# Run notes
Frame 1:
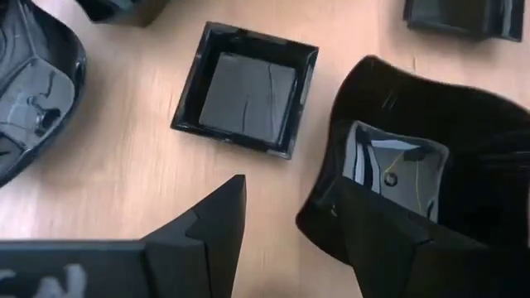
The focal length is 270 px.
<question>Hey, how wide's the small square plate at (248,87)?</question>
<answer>6.3 centimeters.</answer>
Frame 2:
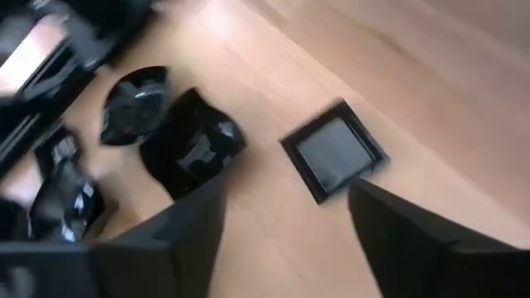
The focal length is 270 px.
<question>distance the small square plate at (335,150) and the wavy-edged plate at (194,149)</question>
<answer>12.8 centimeters.</answer>
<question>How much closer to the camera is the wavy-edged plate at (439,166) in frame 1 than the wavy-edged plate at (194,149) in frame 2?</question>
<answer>11.9 centimeters.</answer>
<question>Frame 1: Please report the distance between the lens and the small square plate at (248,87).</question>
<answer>15.0 centimeters.</answer>
